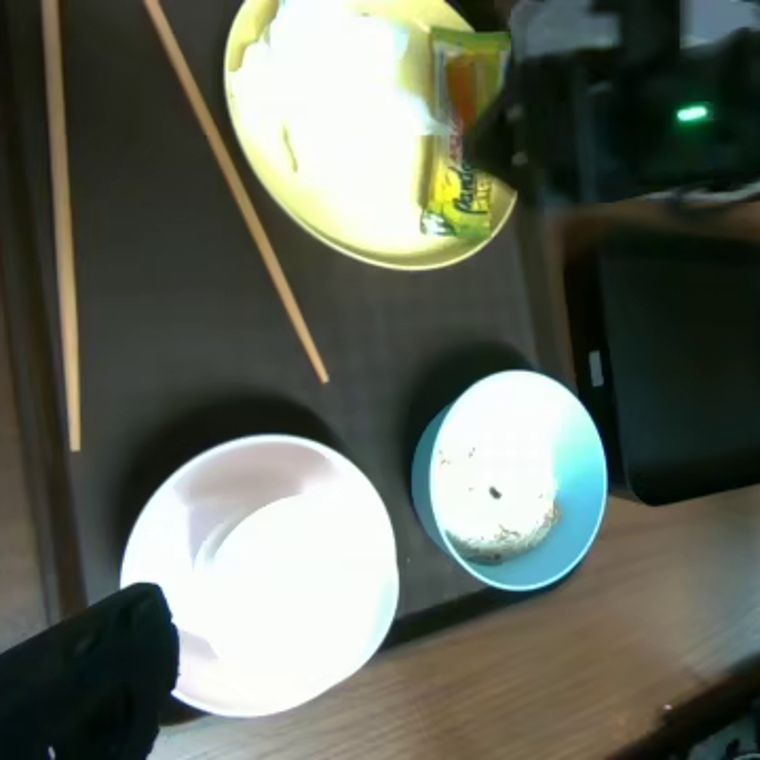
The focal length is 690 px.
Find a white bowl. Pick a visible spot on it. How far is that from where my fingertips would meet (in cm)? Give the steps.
Where the fingertips would meet: pixel (475, 624), depth ≈ 9.5 cm
White bowl: pixel (262, 547), depth ≈ 33.2 cm
Forward = object depth − fingertip depth = 33.2 − 9.5 = 23.7 cm
Right of the fingertips ≈ -10.6 cm
Down from the fingertips ≈ 4.7 cm
Straight-line distance = √(forward² + right² + down²) = √(23.7² + (-10.6)² + 4.7²) = 26.4 cm
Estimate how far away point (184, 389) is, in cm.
33.4
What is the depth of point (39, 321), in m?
0.305
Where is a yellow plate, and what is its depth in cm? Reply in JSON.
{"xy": [366, 224], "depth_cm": 39.6}
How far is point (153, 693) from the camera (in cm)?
8.9
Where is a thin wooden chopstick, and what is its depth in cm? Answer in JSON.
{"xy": [269, 250], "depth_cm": 36.3}
